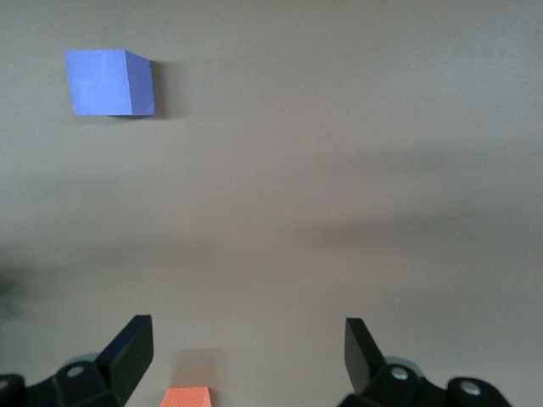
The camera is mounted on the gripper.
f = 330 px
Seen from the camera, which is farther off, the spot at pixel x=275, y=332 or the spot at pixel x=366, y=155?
spot at pixel x=275, y=332
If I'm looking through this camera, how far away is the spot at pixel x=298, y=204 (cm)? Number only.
40.7
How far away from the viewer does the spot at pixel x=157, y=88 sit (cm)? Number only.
37.5
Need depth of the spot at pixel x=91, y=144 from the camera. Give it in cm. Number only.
39.4
